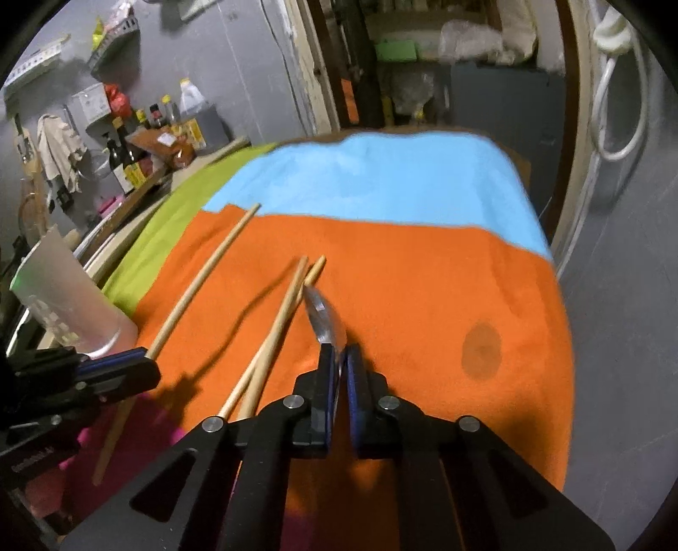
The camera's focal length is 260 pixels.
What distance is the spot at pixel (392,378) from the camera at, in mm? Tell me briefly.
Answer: Around 120 millimetres.
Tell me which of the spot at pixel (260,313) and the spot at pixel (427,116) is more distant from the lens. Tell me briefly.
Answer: That's the spot at pixel (427,116).
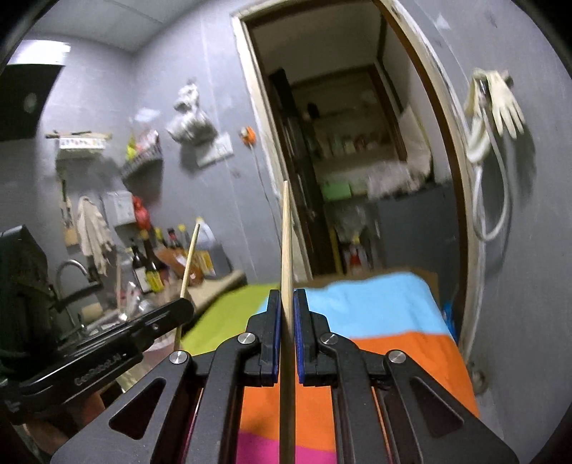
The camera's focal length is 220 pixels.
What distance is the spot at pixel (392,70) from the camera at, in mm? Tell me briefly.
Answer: Around 1188 millimetres.
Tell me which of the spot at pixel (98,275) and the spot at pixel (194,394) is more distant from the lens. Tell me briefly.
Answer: That's the spot at pixel (98,275).
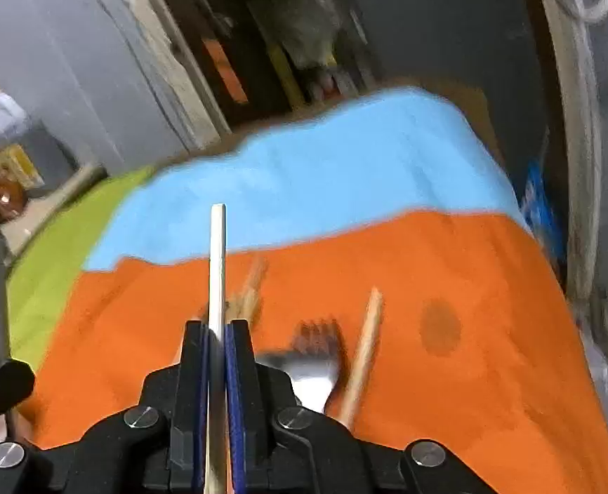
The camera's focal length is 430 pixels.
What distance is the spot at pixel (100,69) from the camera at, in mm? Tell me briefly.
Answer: Around 670 millimetres.
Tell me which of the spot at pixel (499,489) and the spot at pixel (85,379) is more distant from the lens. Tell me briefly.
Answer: That's the spot at pixel (85,379).
